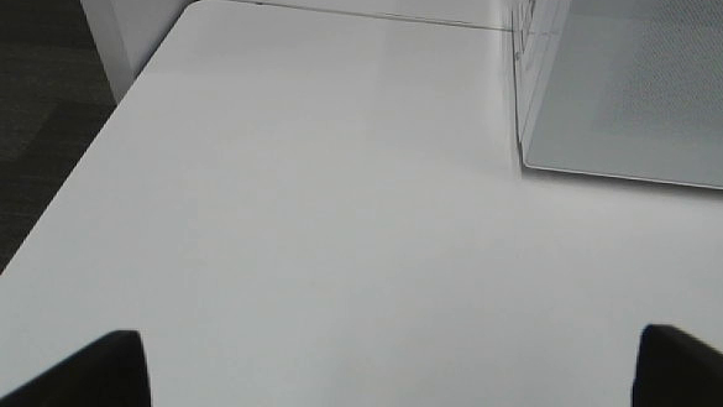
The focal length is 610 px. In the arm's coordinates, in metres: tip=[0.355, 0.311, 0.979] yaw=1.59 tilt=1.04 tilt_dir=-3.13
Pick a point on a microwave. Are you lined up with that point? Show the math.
Microwave: at (668, 55)
Where the gripper would land if lowered straight down: below the picture
Error right in the picture ≈ 0.168 m
Error up in the picture ≈ 0.252 m
Picture right, in the arm's axes = (cos(yaw), sin(yaw)) = (cos(1.59), sin(1.59)) = (-0.019, 1.000)
Picture up, in the arm's axes = (-sin(yaw), cos(yaw)) = (-1.000, -0.019)
Move = error right · picture right + error up · picture up = 0.168 · (-0.019, 1.000) + 0.252 · (-1.000, -0.019) = (-0.255, 0.163) m
Goal = tip + move = (0.355, 0.311) + (-0.255, 0.163) = (0.100, 0.474) m
Length of the move = √((-0.255)² + 0.163²) = 0.303 m
Lined up (within 0.02 m)? 0.303 ≥ 0.02, so no
